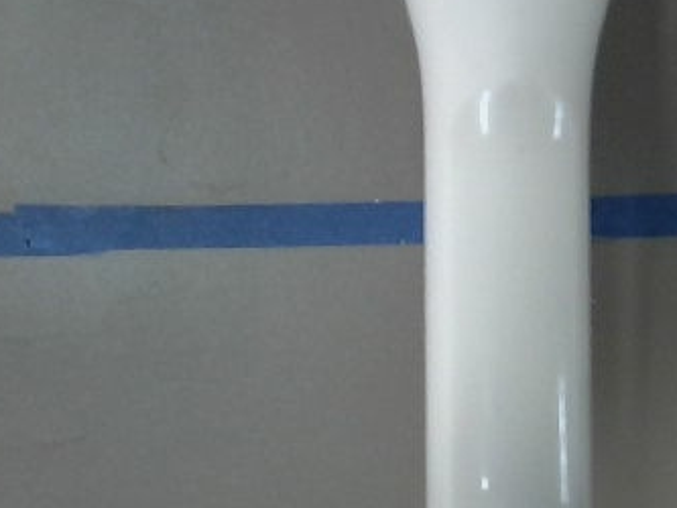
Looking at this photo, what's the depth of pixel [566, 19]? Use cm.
12.6
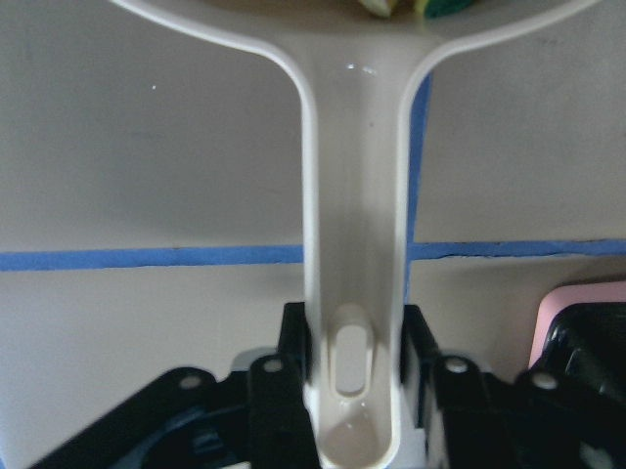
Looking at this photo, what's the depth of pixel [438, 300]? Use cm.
21.8
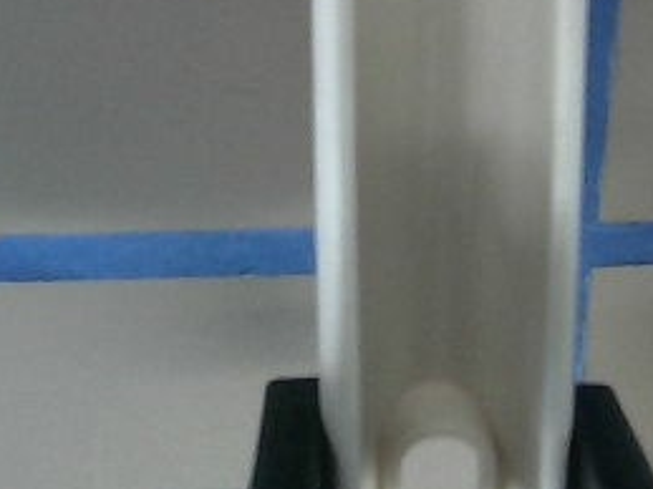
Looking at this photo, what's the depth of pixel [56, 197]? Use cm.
19.9
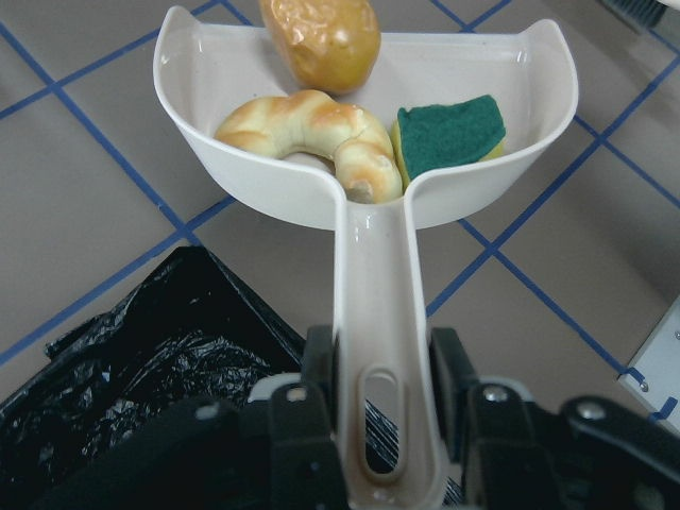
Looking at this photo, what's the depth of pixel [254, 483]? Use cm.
10.4
